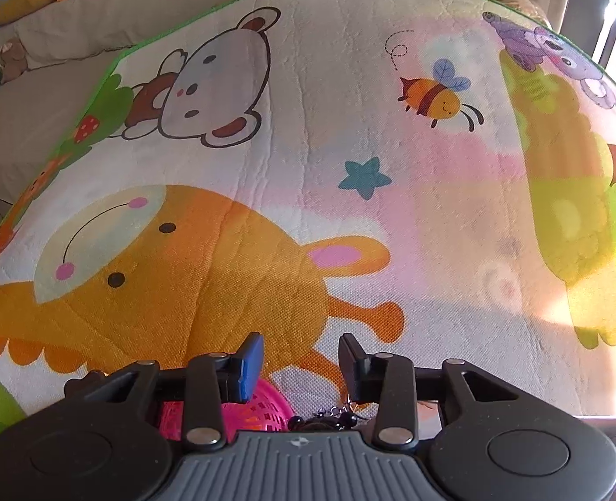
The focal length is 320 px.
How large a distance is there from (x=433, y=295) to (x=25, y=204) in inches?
20.89

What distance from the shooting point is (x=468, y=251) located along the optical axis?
246 millimetres

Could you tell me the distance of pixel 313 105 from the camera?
0.315 meters

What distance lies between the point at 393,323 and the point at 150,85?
0.481 meters

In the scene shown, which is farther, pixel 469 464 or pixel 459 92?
pixel 459 92

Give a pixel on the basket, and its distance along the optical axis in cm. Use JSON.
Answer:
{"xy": [260, 409], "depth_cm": 13.6}

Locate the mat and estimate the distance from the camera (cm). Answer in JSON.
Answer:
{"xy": [383, 230], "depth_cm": 26.5}

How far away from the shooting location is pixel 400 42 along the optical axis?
273 millimetres

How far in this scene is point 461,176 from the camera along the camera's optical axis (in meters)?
0.256

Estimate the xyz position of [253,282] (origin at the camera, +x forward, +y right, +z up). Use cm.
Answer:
(21.8, -3.7, -2.1)

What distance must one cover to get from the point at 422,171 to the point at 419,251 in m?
0.074

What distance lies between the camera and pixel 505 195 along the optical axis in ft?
0.791

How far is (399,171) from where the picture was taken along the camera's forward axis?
0.280 m

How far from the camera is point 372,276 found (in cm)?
23.0

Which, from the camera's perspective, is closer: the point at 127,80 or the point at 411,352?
the point at 411,352

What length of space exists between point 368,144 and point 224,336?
0.697 ft

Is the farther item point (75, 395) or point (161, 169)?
point (161, 169)

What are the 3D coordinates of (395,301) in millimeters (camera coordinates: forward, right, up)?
(217, 60, -34)

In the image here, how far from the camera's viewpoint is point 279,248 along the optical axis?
241 millimetres
